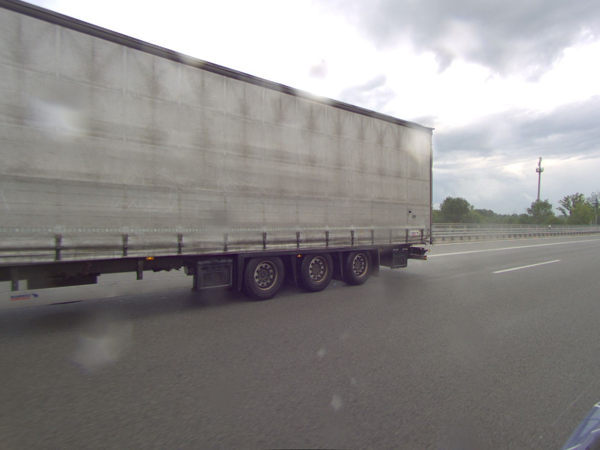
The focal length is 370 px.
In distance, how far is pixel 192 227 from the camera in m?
5.90

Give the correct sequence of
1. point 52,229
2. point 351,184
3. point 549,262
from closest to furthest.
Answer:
point 52,229 < point 351,184 < point 549,262

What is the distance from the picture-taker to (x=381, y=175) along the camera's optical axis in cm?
891

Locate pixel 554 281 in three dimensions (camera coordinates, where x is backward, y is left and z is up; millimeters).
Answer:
(-8978, -6223, -1323)

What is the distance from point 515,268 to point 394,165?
546 cm

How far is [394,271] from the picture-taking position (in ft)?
33.1

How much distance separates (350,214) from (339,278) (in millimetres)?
1640

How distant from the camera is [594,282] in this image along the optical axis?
8.84m

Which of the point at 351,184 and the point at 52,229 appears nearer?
the point at 52,229

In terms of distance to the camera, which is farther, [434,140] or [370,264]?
[434,140]

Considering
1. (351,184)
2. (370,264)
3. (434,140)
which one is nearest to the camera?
(351,184)

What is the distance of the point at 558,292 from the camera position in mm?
7602

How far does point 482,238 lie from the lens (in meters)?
28.6

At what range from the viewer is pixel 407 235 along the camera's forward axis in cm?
957

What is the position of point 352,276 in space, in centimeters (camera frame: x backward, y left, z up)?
(-833, -118, -112)

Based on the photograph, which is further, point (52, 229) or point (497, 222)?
point (497, 222)

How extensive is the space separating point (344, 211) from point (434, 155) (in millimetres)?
3900

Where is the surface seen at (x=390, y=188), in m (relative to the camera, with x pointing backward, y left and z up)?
(-9.14, -2.23, 0.88)

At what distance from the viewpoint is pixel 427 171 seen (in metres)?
10.2

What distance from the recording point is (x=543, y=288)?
26.5ft

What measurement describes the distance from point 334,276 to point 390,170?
119 inches

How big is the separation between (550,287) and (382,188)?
428cm

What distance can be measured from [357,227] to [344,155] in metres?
1.56
